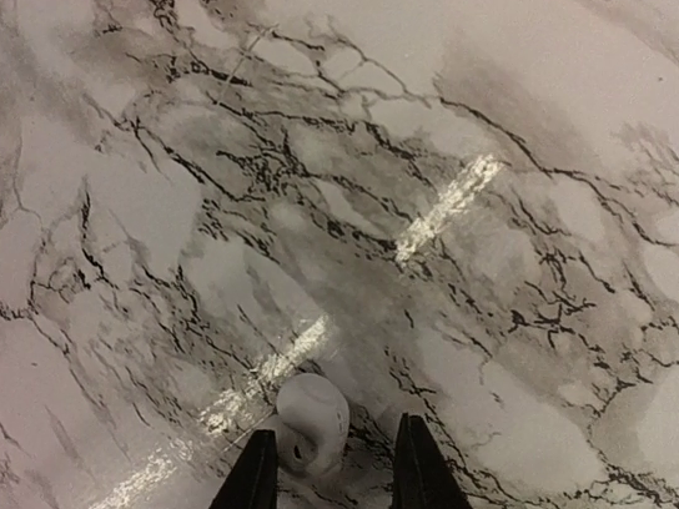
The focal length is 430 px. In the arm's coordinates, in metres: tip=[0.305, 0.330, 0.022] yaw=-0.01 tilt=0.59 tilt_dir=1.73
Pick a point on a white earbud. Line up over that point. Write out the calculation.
White earbud: at (311, 423)
Where the gripper would land: (322, 431)
Gap right in the image ≈ -0.003 m
Gap up in the image ≈ 0.002 m
Image right, in the arm's axes = (cos(yaw), sin(yaw)) = (cos(-0.01), sin(-0.01)) = (1.000, -0.010)
Image up, in the arm's axes = (-sin(yaw), cos(yaw)) = (0.010, 1.000)
Move = gap right × image right + gap up × image up = -0.003 × (1.000, -0.010) + 0.002 × (0.010, 1.000) = (-0.003, 0.002) m
Target = tip + move = (0.305, 0.330) + (-0.003, 0.002) = (0.302, 0.332) m
Length of the move = √((-0.003)² + 0.002²) = 0.004 m
Lined up to begin with (within 0.02 m)? 0.004 < 0.02, so yes
